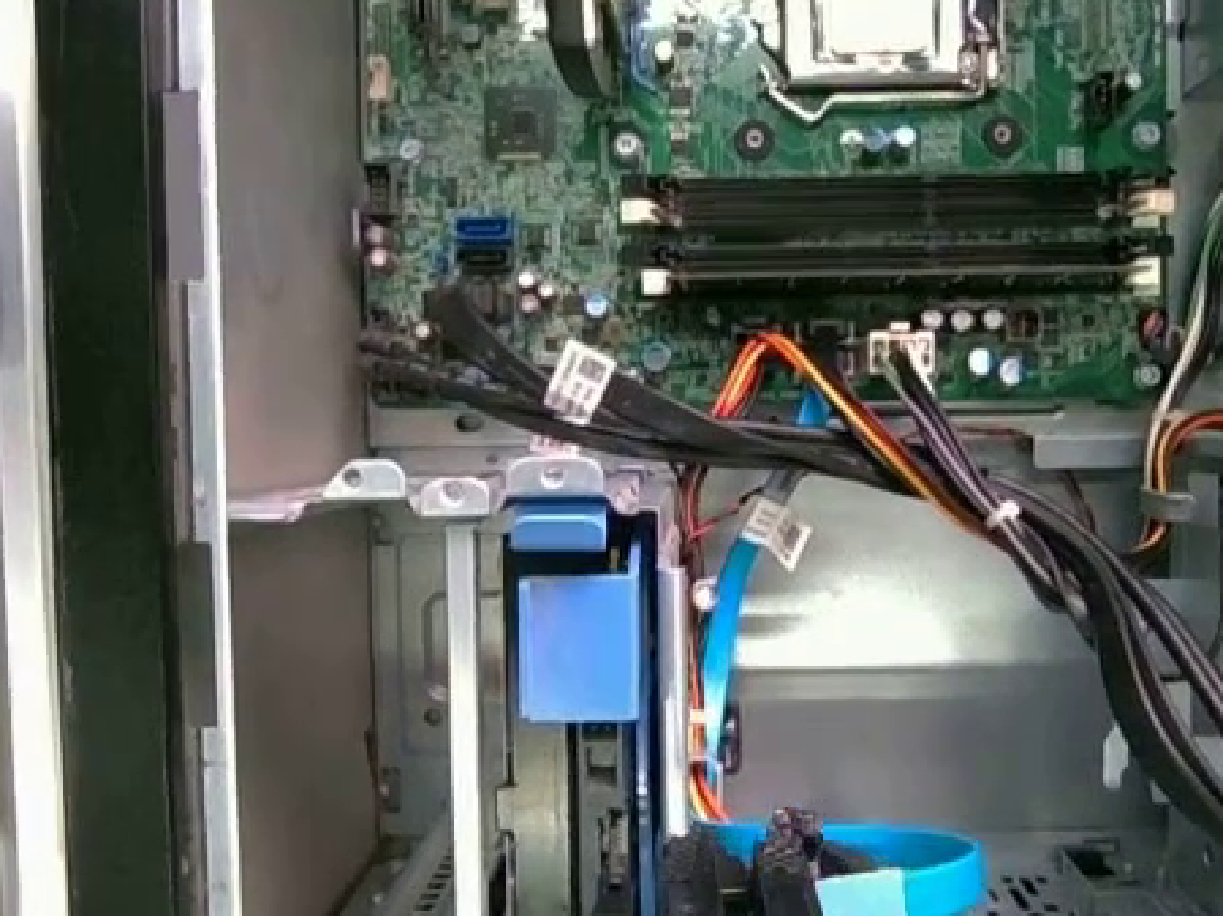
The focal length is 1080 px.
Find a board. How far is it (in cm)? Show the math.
Pixel: (474, 129)
Edges: (365, 99), (1164, 99)
Size in pixels = 1164 - 365 = 799 px
True size ≈ 24.2 cm
Distance = focal length × true size / size in pixels = 1080 × 24.2 / 799 = 32.7 cm
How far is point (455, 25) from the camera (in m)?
0.328
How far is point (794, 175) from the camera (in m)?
0.326
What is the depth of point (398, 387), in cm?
32.4
